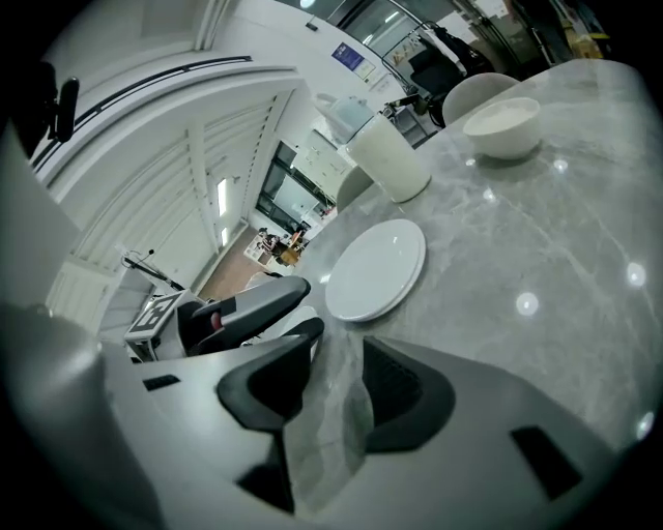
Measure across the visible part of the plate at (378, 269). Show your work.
Real size ≈ 14.9 cm
Endpoints: (333, 315), (419, 228)
Size in the image = √((419 − 333)² + (315 − 228)²) = 122 px
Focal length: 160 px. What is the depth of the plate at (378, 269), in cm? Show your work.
Depth = focal length × real size ÷ size in the image = 160 × 14.9 ÷ 122 = 19.5 cm
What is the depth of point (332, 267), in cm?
32.3
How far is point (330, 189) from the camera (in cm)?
306.7
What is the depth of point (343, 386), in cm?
13.2
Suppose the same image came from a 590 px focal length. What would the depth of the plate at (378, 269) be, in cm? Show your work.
Depth = focal length × real size ÷ size in the image = 590 × 14.9 ÷ 122 = 72.1 cm
